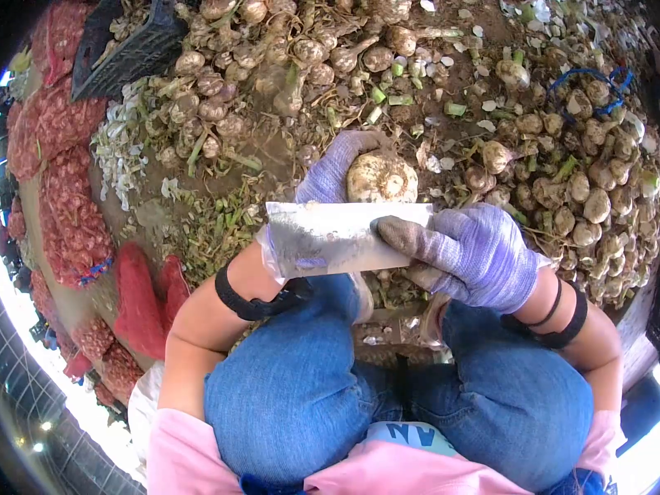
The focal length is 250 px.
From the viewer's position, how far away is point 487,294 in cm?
17.1

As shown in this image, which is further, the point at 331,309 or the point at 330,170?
the point at 331,309

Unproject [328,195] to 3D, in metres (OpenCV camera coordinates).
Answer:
(-0.001, -0.038, 0.184)

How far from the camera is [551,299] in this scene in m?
0.160

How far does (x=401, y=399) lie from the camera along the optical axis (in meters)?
0.325

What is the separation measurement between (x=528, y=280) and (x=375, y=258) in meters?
0.136

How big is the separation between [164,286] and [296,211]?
2.492 ft

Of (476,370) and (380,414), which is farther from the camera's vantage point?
(380,414)

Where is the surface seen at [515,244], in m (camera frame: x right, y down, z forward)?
(0.152, -0.002, 0.167)

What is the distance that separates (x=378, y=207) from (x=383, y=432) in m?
0.189

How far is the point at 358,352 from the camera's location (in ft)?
1.555

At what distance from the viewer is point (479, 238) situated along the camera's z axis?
0.163m

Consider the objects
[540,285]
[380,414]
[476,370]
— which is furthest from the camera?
[380,414]

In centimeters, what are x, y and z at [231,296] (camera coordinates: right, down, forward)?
(-9.6, 4.7, 22.9)

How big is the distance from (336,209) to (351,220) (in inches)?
0.50

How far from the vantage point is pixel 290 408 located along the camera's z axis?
143 mm

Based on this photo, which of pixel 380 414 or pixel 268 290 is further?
pixel 380 414

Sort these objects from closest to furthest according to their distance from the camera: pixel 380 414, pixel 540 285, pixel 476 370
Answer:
pixel 540 285, pixel 476 370, pixel 380 414

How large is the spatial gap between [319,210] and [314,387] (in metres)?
0.128

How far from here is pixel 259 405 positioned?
0.459 ft

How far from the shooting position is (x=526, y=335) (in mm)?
197

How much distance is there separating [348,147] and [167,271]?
0.751 metres

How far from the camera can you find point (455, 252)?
163 mm
